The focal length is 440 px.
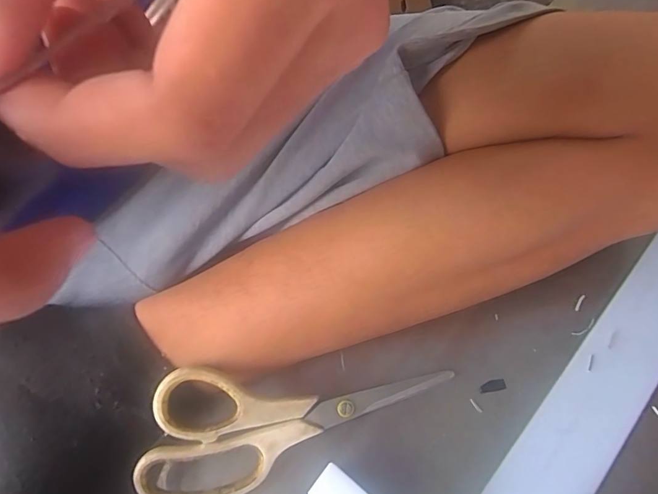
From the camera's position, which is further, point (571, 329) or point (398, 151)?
point (571, 329)

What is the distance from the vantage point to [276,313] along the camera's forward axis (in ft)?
0.87

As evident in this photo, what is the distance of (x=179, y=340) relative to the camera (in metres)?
0.27

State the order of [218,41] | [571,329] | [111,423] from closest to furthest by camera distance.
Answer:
[218,41] < [111,423] < [571,329]

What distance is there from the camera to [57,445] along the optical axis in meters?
0.25

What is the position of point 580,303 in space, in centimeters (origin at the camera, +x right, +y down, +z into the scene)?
(18.1, 4.0, 29.8)

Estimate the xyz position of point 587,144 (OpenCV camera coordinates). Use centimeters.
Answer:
(14.5, -5.8, 23.2)

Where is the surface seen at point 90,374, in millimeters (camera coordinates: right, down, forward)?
(-131, 70, 262)

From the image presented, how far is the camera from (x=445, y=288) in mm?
255

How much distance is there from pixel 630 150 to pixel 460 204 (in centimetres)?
9.6

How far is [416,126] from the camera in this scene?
0.814ft

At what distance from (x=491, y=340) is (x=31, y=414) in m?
0.27

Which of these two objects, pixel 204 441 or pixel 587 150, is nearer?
pixel 587 150

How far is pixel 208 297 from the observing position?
0.28 m

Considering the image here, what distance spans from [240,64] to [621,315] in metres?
0.31

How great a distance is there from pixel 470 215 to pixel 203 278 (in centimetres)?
16.8

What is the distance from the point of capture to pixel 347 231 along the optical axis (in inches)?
10.06

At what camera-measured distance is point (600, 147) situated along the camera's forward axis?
0.23 metres

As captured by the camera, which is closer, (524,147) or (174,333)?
(524,147)

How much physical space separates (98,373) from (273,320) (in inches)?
3.93

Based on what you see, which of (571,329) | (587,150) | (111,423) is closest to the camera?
(587,150)

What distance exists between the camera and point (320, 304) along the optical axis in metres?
0.26

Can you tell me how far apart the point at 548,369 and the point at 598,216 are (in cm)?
10.7
